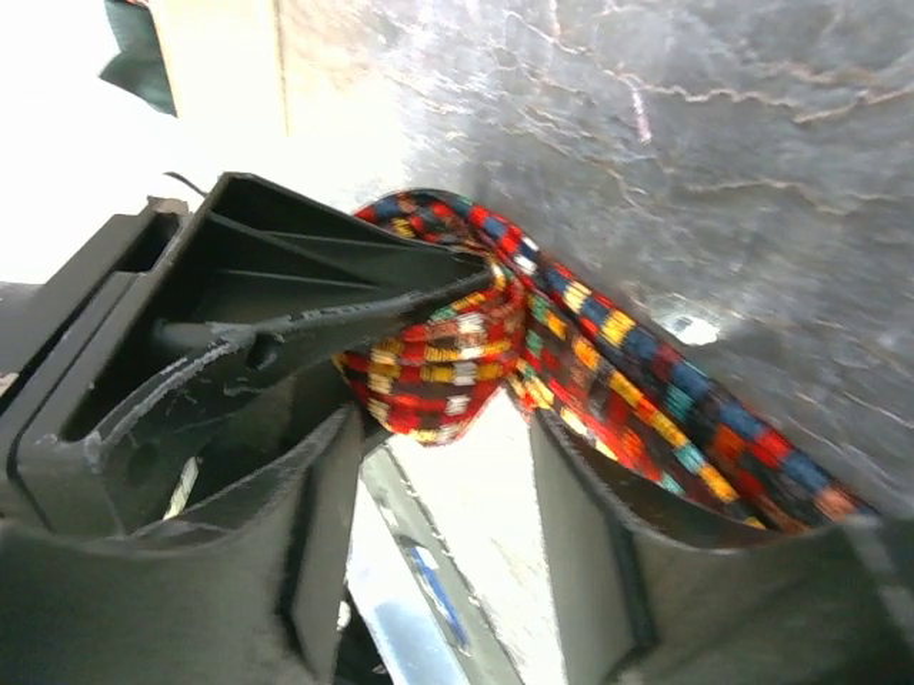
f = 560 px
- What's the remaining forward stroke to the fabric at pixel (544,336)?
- Looks like 1.0 inches.
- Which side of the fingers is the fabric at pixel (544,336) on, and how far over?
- 1.1 inches right.
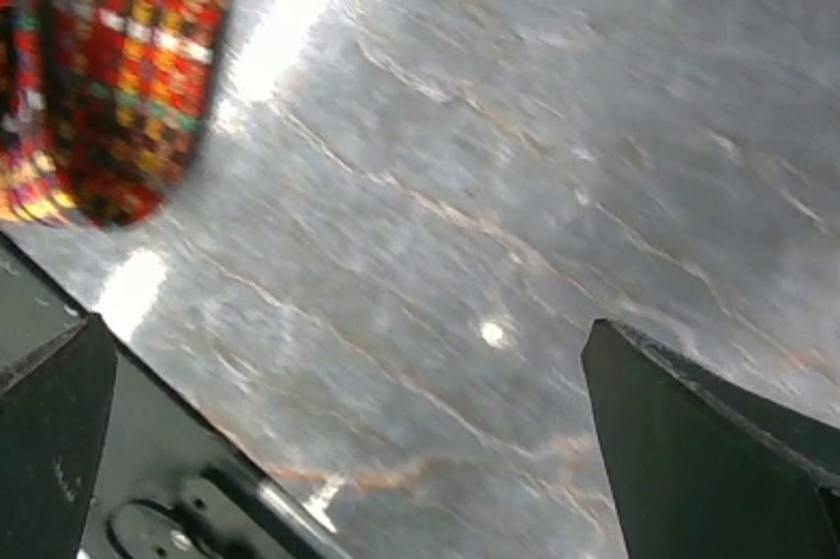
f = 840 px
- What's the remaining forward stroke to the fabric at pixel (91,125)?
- Looks like 6.7 inches.
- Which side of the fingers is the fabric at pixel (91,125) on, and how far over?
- 4.2 inches left.
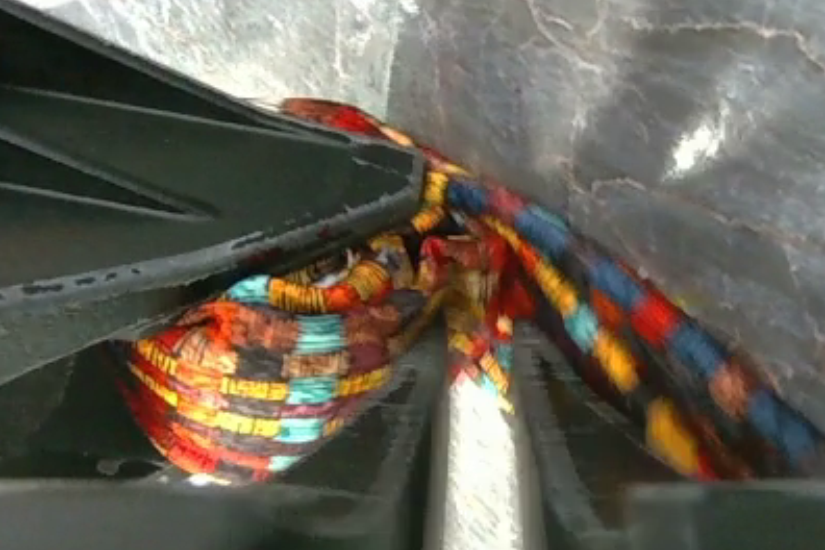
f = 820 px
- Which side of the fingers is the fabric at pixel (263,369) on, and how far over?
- 1.3 inches left.
